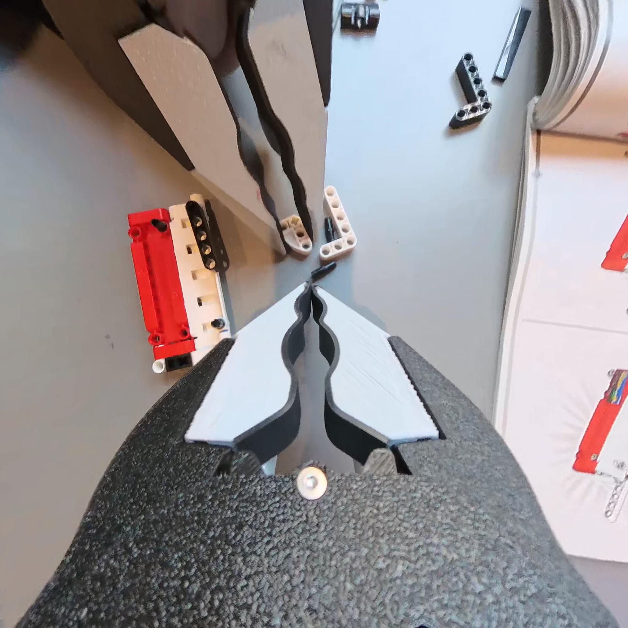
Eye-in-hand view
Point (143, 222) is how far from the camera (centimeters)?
The depth is 15.6 centimeters.
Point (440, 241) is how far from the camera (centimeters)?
The depth is 16.4 centimeters.
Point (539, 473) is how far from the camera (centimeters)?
The depth is 15.6 centimeters.
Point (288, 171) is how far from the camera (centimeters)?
The depth is 13.1 centimeters.
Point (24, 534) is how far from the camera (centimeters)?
The depth is 15.6 centimeters.
